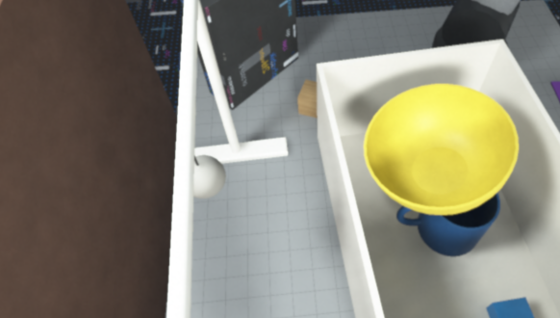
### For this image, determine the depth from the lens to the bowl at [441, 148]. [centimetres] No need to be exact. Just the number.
57

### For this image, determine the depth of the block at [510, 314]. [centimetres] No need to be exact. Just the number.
52

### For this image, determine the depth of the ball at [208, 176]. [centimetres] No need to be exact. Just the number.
39

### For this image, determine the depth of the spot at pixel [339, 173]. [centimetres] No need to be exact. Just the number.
51

